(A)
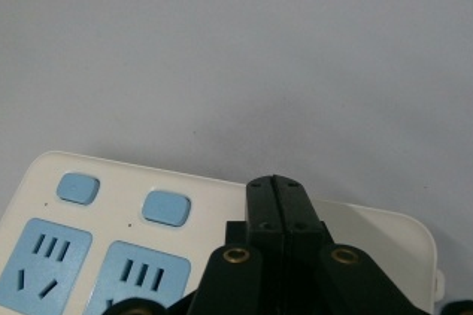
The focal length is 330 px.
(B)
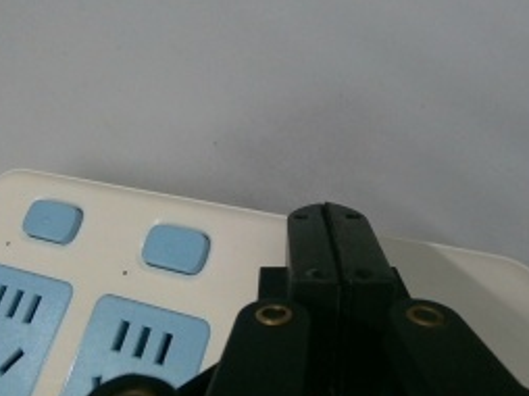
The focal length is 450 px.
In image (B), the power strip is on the left.
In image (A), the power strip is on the left.
